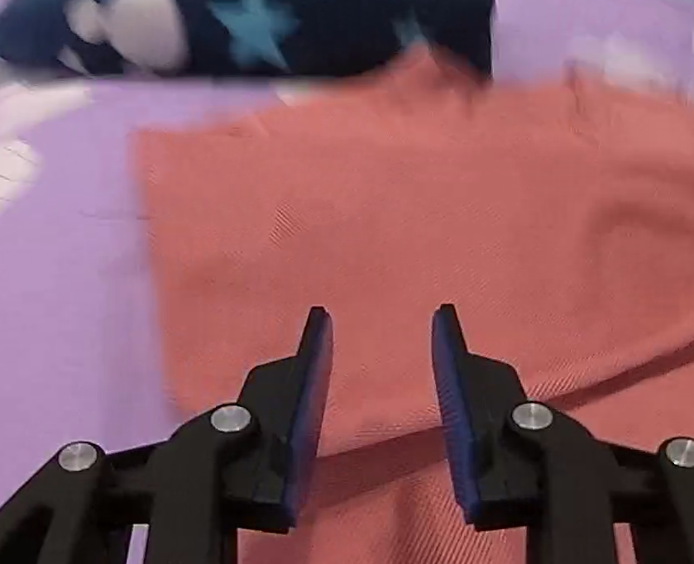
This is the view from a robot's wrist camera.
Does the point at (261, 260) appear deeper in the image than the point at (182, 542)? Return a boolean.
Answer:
True
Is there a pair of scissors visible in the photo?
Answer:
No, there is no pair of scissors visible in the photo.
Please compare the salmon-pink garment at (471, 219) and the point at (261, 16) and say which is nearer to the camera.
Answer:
The salmon-pink garment at (471, 219).
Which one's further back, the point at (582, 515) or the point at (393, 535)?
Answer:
The point at (393, 535).
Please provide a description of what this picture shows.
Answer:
A black two-fingered gripper is positioned over a salmon-pink piece of fabric that lies on a purple surface with pale patches, with a dark star-patterned fabric at the top.
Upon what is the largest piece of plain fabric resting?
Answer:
It is resting on a purple surface with pale patches.
